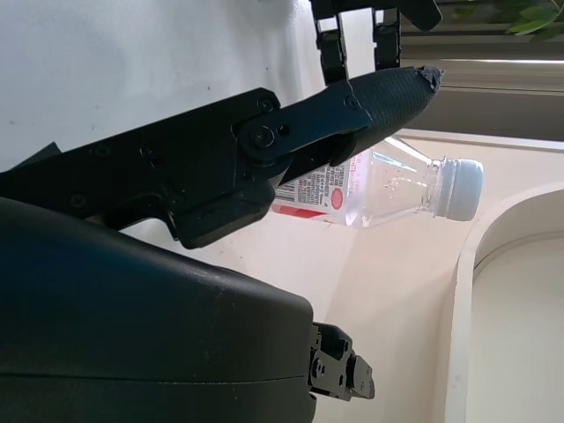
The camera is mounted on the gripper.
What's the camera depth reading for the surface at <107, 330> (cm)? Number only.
5.3
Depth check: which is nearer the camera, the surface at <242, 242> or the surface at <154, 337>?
surface at <154, 337>
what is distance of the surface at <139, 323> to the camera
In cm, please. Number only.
5.6
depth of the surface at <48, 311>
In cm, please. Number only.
4.8
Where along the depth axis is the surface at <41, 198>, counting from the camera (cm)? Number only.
6.6
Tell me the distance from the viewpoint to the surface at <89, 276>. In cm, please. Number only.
5.2
